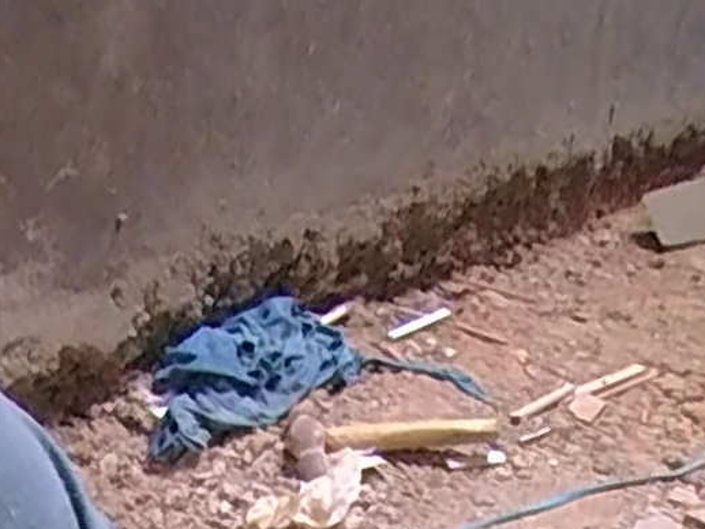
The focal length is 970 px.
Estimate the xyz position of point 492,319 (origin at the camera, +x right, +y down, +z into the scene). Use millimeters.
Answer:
(233, 92, 1626)

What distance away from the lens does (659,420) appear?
4.502 feet

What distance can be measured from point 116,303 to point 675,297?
3.624 feet

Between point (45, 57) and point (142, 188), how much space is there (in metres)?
0.21

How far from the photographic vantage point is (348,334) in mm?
1457

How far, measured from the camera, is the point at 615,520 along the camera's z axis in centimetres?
110.1

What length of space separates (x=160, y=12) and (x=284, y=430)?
513 mm

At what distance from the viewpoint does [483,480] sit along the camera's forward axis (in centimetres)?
115.6

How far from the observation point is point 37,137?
3.477 feet

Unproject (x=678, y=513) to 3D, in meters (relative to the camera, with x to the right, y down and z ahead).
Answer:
(0.385, 0.294, 1.160)

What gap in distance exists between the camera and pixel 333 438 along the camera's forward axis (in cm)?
113.3

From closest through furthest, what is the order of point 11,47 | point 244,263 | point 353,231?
point 11,47 → point 244,263 → point 353,231

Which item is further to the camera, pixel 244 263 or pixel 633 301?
pixel 633 301

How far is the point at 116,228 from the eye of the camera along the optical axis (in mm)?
1129

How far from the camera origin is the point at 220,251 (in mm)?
1268

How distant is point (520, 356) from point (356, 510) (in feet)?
1.76

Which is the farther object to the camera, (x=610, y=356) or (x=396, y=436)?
(x=610, y=356)

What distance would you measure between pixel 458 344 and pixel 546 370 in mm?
153

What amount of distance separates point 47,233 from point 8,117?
0.15 meters

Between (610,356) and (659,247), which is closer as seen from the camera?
(610,356)

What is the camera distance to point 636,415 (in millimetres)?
1379

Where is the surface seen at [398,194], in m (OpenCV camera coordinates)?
(0.070, -0.106, 1.477)

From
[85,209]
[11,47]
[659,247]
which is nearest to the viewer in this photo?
[11,47]
